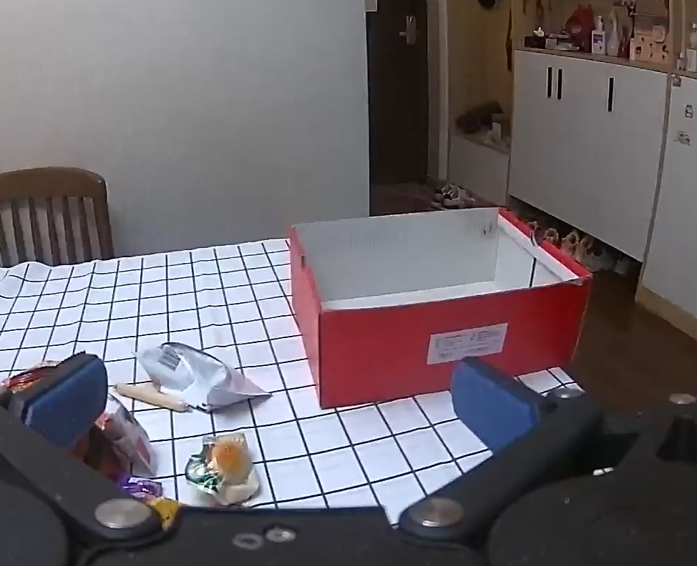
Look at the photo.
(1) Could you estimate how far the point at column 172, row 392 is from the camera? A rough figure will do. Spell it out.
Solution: Fifty centimetres.
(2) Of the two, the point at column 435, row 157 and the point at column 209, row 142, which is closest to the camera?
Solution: The point at column 209, row 142.
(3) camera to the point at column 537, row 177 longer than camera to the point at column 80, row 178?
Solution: Yep.
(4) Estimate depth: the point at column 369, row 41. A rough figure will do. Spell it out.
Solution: Three hundred one centimetres.
